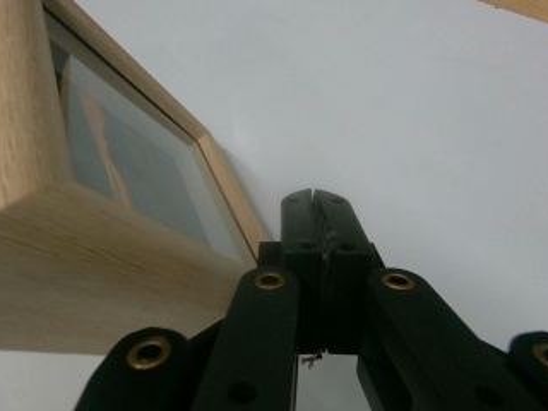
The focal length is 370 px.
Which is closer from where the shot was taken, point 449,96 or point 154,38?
point 449,96

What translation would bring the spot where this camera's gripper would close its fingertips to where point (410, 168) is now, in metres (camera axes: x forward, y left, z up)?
(0.085, -0.063, 0.028)

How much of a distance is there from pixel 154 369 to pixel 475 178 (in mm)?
185

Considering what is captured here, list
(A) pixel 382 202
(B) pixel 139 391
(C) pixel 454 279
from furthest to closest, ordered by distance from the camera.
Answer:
(A) pixel 382 202 → (C) pixel 454 279 → (B) pixel 139 391

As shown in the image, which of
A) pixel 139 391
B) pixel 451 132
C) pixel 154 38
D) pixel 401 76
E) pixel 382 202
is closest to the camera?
pixel 139 391

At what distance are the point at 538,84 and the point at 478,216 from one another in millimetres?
114

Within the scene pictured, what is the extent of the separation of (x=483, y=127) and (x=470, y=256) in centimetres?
8.5

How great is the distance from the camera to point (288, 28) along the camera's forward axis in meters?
0.281

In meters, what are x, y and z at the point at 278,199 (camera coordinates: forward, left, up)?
(0.192, -0.002, 0.003)

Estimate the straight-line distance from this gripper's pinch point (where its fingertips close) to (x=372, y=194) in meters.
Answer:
0.089

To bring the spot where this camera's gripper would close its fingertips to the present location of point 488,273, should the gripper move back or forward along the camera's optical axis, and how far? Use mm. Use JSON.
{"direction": "forward", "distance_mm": 49}

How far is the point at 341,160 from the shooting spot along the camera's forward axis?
20.4 centimetres

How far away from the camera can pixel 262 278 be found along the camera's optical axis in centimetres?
7.6

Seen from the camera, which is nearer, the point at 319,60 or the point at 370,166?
the point at 370,166

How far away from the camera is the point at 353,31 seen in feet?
0.894

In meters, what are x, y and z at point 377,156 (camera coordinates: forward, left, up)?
(0.203, -0.057, 0.027)

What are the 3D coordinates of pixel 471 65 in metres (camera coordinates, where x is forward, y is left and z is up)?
(0.241, -0.129, 0.091)

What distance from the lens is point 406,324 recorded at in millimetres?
61

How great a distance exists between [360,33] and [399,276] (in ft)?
0.801

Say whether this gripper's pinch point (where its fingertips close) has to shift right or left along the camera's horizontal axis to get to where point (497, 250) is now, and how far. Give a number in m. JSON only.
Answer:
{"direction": "right", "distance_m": 0.092}

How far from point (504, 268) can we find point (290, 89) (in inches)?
6.21

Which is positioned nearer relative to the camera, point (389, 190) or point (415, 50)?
point (389, 190)

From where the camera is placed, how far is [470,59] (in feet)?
0.804

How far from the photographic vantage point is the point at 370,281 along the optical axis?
74 millimetres

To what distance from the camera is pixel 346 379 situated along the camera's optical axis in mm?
140

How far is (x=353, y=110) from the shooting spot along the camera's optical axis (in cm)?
22.5

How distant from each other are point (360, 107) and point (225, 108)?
0.084 m
